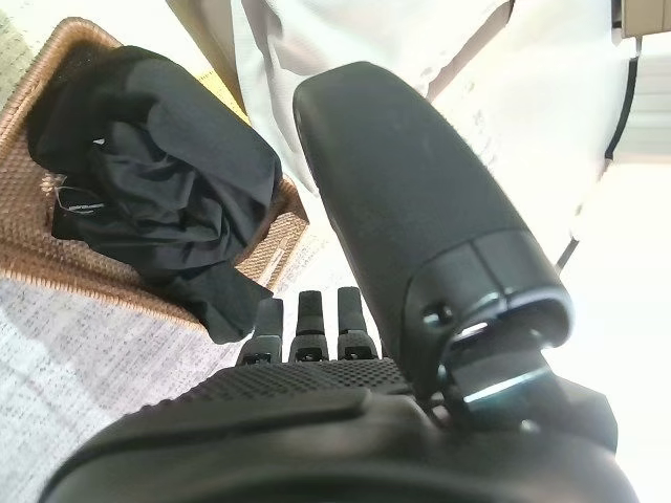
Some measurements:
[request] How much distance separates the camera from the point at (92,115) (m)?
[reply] 0.42
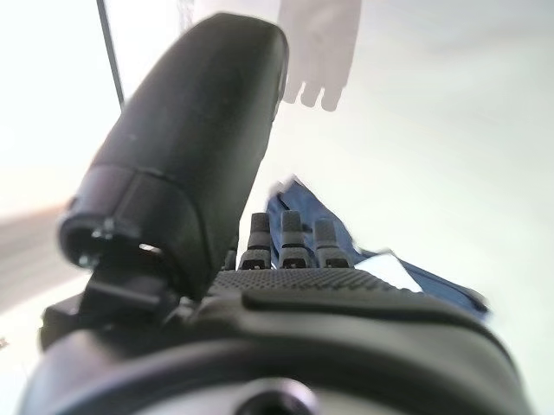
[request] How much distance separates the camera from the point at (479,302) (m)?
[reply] 0.31
